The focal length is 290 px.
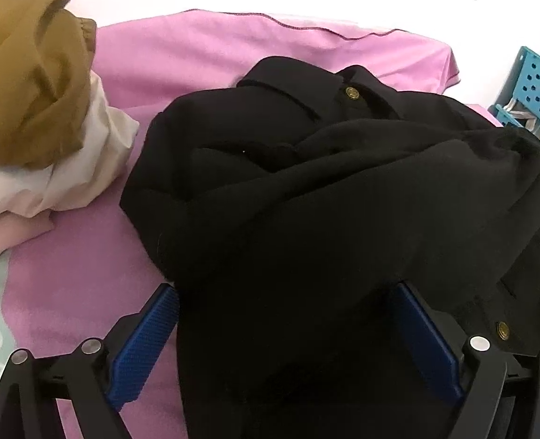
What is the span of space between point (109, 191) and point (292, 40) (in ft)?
0.898

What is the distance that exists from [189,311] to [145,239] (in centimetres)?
5.0

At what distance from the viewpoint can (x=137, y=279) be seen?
15.4 centimetres

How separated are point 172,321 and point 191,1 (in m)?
0.319

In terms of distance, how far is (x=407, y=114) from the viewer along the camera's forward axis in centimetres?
25.3

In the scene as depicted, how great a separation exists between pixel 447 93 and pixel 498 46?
22.0 cm

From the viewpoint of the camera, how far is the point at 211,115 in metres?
0.181

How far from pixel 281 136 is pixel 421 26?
41.2cm

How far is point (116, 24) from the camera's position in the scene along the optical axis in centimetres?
22.9

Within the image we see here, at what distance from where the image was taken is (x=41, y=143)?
10.7 centimetres

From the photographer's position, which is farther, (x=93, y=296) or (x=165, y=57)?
(x=165, y=57)

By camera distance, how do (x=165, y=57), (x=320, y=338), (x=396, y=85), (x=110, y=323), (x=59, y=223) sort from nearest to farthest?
(x=320, y=338) → (x=110, y=323) → (x=59, y=223) → (x=165, y=57) → (x=396, y=85)

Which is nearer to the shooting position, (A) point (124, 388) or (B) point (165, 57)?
(A) point (124, 388)

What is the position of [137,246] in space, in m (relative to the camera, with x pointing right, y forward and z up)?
(-0.082, 0.166, -0.017)

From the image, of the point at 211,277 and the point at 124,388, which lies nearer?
the point at 124,388

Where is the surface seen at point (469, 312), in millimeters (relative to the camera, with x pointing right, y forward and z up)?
(120, 141, -59)

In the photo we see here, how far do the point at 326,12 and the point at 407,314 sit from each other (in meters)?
0.381

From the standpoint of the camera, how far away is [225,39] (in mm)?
283

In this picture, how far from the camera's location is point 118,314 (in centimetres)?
13.8

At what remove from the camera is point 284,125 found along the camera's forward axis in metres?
0.202

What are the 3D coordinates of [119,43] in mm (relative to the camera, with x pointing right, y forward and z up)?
(-164, 239, 185)

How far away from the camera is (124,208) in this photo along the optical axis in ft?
0.529

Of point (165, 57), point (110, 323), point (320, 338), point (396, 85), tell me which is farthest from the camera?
point (396, 85)
